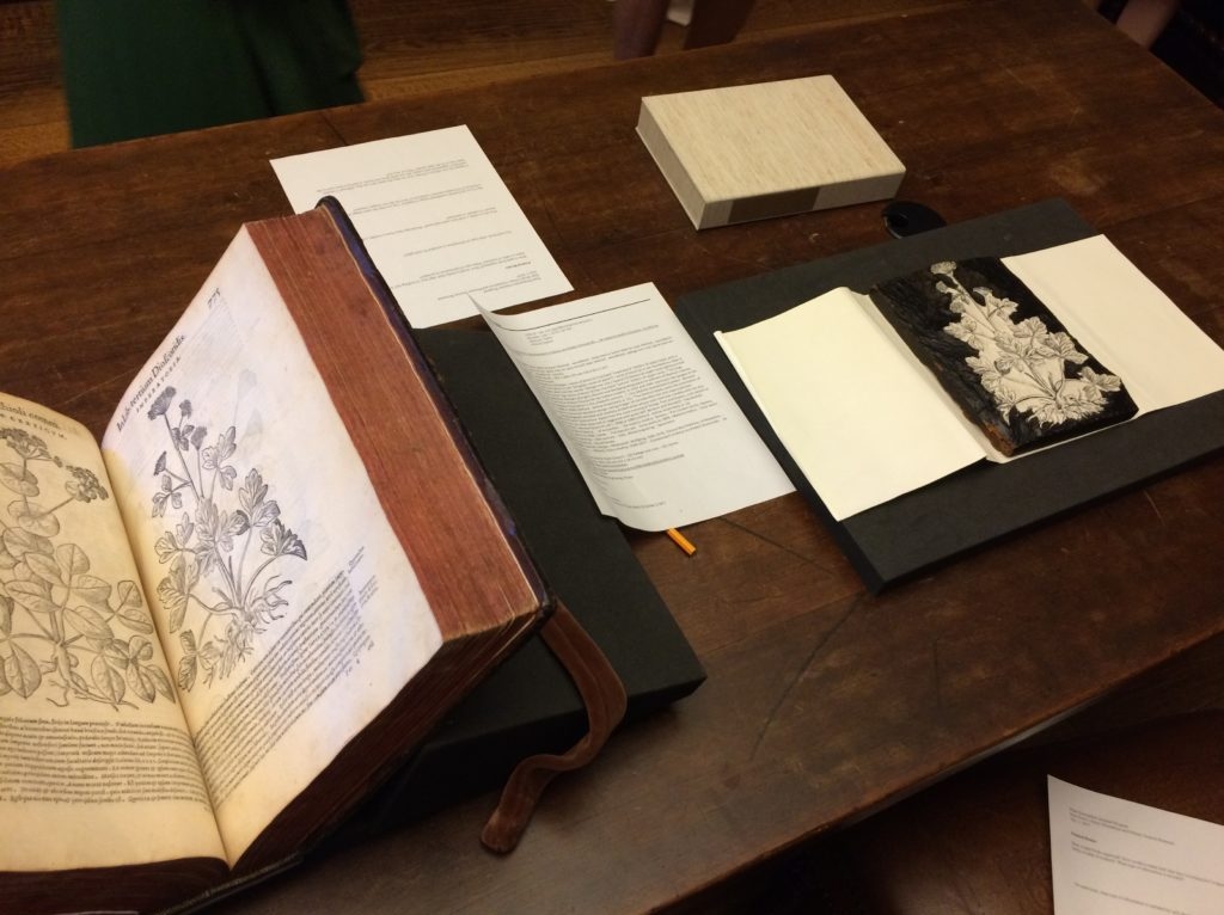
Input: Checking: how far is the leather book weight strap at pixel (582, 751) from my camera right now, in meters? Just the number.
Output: 0.917
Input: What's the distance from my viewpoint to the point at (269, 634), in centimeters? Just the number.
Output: 83.3
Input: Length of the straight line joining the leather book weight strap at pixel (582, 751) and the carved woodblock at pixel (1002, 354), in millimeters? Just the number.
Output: 489
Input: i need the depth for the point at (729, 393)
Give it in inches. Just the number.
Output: 46.1
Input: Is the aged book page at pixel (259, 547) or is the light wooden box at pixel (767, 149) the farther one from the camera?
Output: light wooden box
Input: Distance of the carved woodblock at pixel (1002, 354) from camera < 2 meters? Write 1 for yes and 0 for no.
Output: 1
